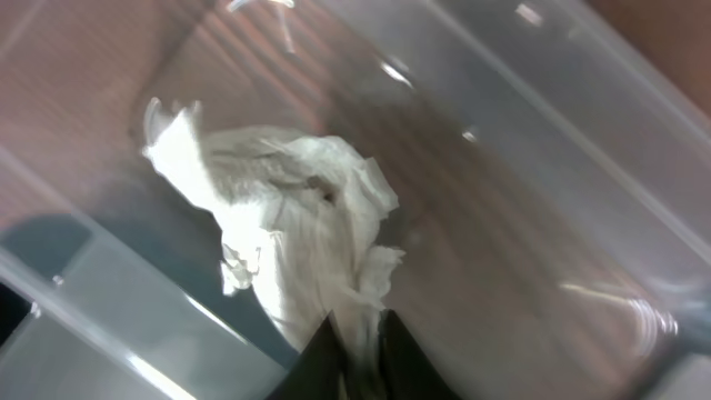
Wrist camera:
Prompt: Looking at this photo, what's the depth of the spot at (x=86, y=119)?
Response: 17.0 centimetres

Prompt: What's the distance between the spot at (x=119, y=303) and the spot at (x=502, y=98)?
Response: 21.7 centimetres

Prompt: What is the distance between the spot at (x=511, y=243) and the spot at (x=86, y=119), measured point to point?
Response: 21.8 centimetres

Prompt: Straight-line distance, the spot at (x=394, y=165) to the spot at (x=631, y=353)?
Response: 16.5 centimetres

Prompt: Check whether the distance from the camera to the spot at (x=502, y=98) is below 30 centimetres.
Response: Yes

Prompt: Find the distance between the spot at (x=119, y=303) and the camera.
Response: 17.8 centimetres

Prompt: Estimate depth: the spot at (x=631, y=353).
Response: 19.4 centimetres

